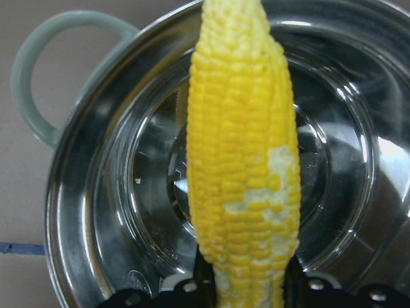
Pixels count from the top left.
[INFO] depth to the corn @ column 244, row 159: 11 cm
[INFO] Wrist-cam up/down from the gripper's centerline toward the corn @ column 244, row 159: up
